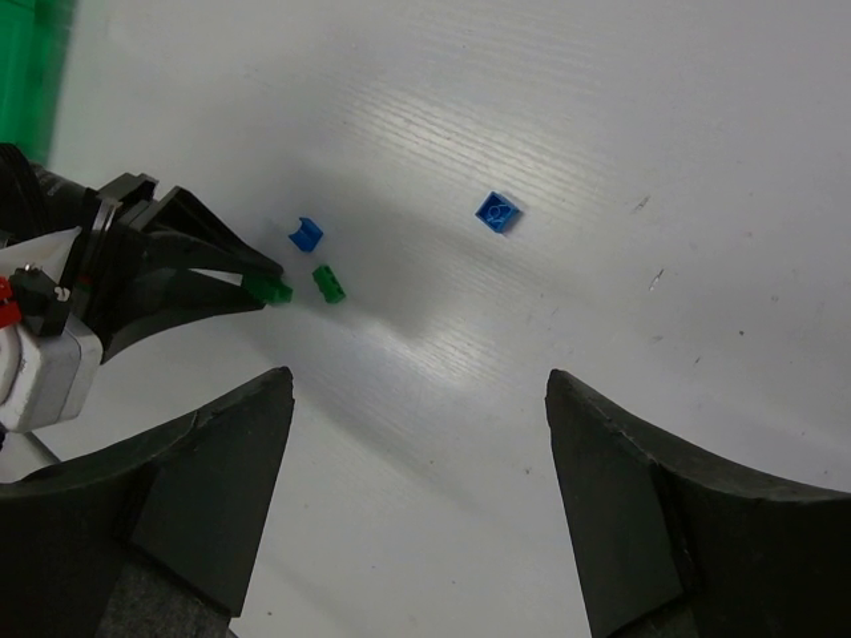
With x counting up from the image's left edge, would assigning the small green brick located at (333, 291)'s x to the small blue brick located at (497, 212) by mistake give an x that is too small or too large? Answer: Too small.
If the small blue brick located at (497, 212) were nudged slightly rightward in the image, would it get farther sideways from the small green brick located at (333, 291)? Answer: Yes.
